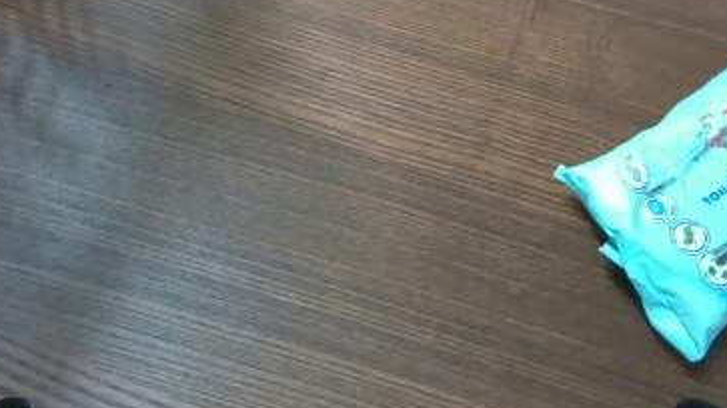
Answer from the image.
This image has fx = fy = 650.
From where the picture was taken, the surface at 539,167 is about 0.277 meters away.
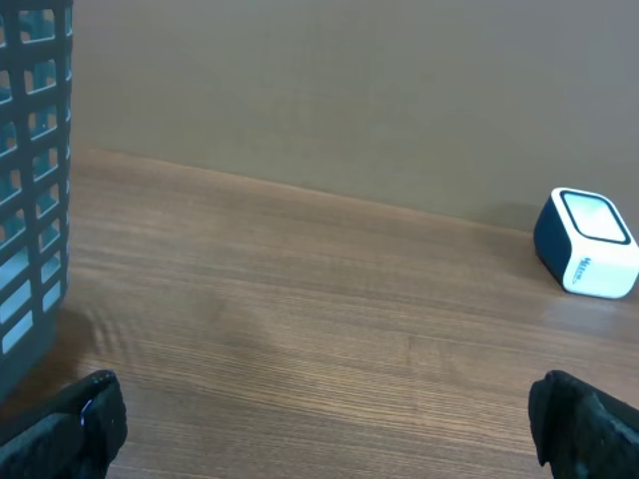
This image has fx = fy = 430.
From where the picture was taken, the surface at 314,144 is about 0.603 meters away.
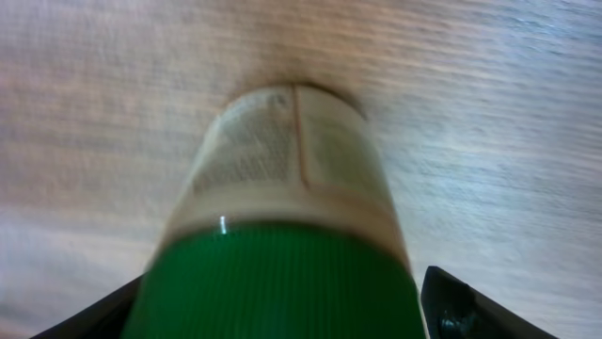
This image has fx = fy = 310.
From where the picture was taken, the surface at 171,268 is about 0.064 meters away.
